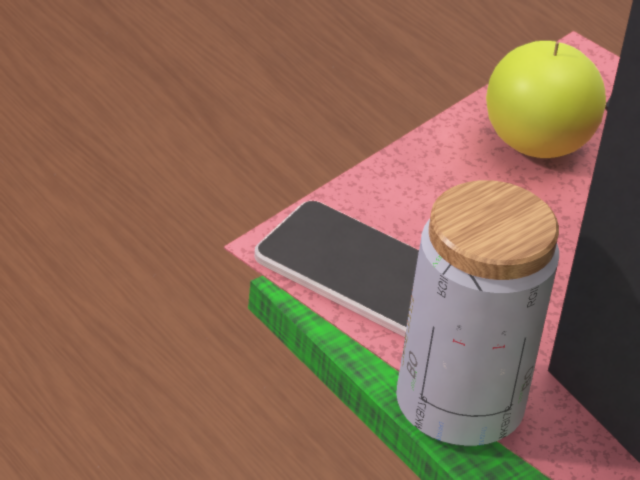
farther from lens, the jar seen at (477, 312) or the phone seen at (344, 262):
The phone
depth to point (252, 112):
2.6 meters
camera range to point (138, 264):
2.4 meters
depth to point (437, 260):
1.1 meters
